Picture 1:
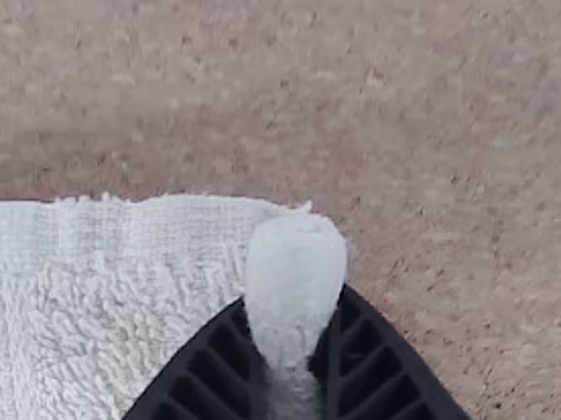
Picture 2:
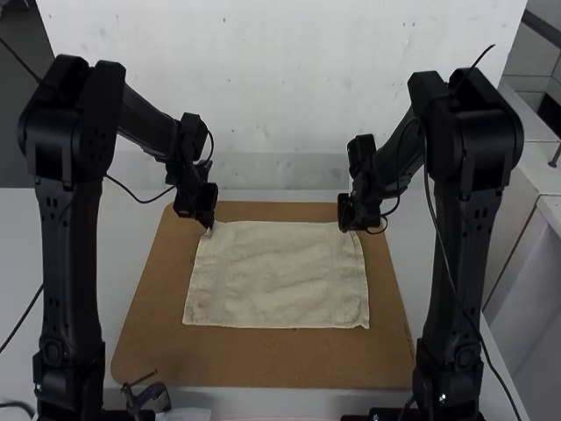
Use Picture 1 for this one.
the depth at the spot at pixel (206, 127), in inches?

Somewhere near 5.6 in.

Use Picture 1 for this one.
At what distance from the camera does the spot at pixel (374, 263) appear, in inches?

Close to 5.5 in.

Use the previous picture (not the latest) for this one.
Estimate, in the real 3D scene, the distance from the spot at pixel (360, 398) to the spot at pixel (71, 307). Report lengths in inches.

Straight line: 1.5 in.

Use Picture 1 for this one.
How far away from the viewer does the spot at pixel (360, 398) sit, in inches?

Looks like 5.0 in.

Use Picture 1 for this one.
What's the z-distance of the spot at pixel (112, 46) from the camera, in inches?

Its depth is about 5.6 in.

